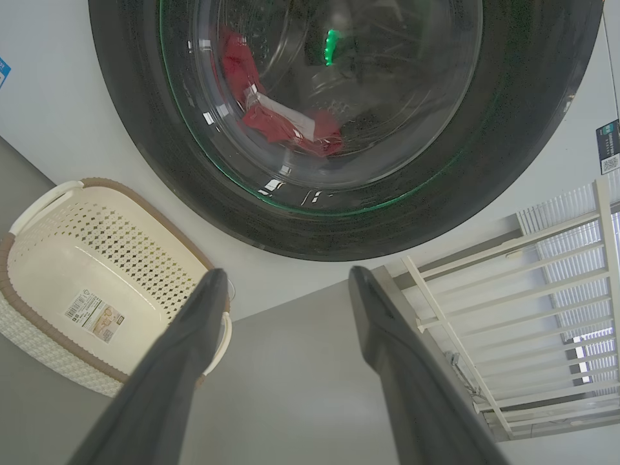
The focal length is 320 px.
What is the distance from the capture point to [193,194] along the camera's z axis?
39.7 centimetres

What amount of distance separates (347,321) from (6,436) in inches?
39.63

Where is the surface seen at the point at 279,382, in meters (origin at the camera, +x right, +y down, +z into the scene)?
(-0.073, 0.361, 0.760)

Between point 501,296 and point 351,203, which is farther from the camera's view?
point 501,296

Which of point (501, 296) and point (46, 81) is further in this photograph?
point (501, 296)

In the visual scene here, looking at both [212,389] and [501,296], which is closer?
[212,389]

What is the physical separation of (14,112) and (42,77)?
0.285 feet

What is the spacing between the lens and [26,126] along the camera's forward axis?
40.5 centimetres

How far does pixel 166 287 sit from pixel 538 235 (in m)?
1.484

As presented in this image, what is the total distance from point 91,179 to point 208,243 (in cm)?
19.1

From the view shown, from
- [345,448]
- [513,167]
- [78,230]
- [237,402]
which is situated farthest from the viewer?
[345,448]

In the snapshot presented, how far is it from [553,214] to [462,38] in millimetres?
1335

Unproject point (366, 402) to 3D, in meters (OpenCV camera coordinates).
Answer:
(0.185, 0.562, 1.068)

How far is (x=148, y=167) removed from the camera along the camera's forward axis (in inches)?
16.83

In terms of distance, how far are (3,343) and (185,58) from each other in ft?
1.356

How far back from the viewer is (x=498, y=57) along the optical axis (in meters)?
0.312

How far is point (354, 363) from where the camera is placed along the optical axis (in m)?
1.109

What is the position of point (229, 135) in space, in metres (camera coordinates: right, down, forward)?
(-0.105, -0.126, 0.402)

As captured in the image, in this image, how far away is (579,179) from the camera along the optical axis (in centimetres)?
39.1

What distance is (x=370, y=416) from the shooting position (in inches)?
41.54

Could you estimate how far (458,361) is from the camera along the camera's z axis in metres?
1.864

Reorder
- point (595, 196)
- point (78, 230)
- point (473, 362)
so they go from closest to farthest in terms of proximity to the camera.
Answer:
point (78, 230) < point (595, 196) < point (473, 362)

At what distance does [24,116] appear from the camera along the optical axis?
0.396m
